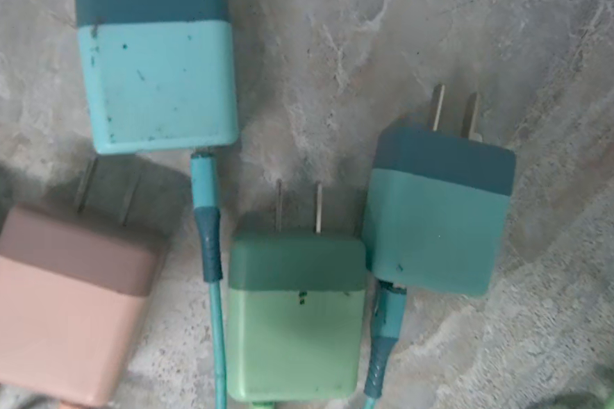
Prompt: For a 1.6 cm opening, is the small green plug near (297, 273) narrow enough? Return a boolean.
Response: false

